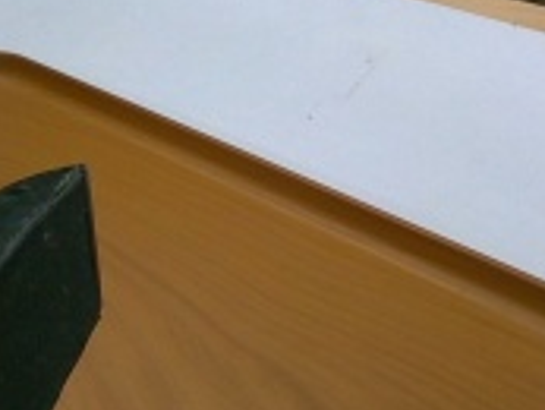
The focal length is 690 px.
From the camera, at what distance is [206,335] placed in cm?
22.0

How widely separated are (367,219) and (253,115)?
100 mm

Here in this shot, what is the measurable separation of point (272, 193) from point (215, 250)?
3.6 cm

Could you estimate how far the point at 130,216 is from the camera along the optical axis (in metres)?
0.267

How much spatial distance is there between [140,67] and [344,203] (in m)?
0.165

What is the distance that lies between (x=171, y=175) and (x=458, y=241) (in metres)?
0.119

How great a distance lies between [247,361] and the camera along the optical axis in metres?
0.212

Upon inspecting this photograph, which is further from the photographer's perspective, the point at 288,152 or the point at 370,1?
the point at 370,1

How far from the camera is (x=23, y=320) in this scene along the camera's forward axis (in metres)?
0.077

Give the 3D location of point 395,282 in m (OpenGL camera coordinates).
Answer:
(0.043, -0.026, -0.236)

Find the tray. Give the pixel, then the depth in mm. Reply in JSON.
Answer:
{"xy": [275, 380], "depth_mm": 206}

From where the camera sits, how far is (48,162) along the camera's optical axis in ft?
0.969

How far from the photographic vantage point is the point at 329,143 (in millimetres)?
309

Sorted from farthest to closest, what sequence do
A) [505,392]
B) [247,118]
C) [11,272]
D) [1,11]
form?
[1,11], [247,118], [505,392], [11,272]

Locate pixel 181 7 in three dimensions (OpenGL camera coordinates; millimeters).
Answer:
(-58, 126, -433)

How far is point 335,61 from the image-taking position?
1.220 feet

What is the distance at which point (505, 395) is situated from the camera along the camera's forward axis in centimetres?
20.0

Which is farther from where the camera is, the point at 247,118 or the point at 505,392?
the point at 247,118
